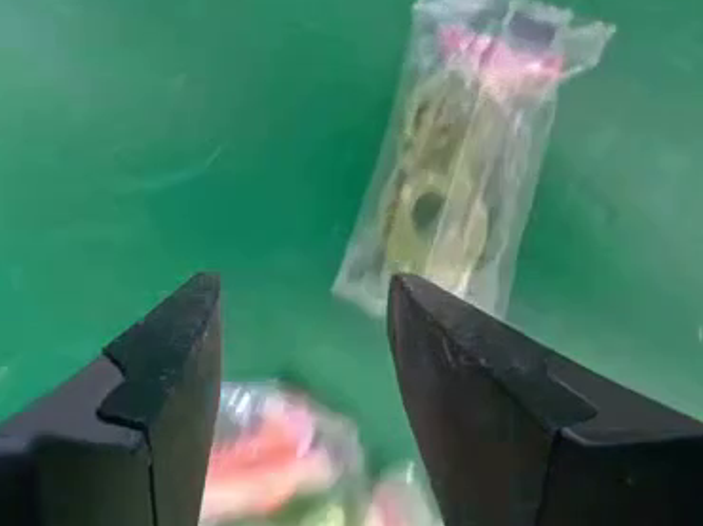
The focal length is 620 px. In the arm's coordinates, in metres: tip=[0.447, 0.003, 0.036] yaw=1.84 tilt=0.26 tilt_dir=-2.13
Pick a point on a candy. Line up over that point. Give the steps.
Candy: at (466, 141)
Going straight down, the gripper lands at: (336, 256)
Error right in the image ≈ 0.028 m
Error up in the image ≈ 0.026 m
Image right, in the arm's axes = (cos(yaw), sin(yaw)) = (cos(1.84), sin(1.84)) = (-0.266, 0.964)
Image up, in the arm's axes = (-sin(yaw), cos(yaw)) = (-0.964, -0.266)
Move = error right × image right + error up × image up = 0.028 × (-0.266, 0.964) + 0.026 × (-0.964, -0.266) = (-0.033, 0.020) m
Target = tip + move = (0.447, 0.003) + (-0.033, 0.020) = (0.414, 0.023) m
Distance to move = √((-0.033)² + 0.020²) = 0.039 m
Lined up to begin with (within 0.02 m)? 0.039 ≥ 0.02, so no
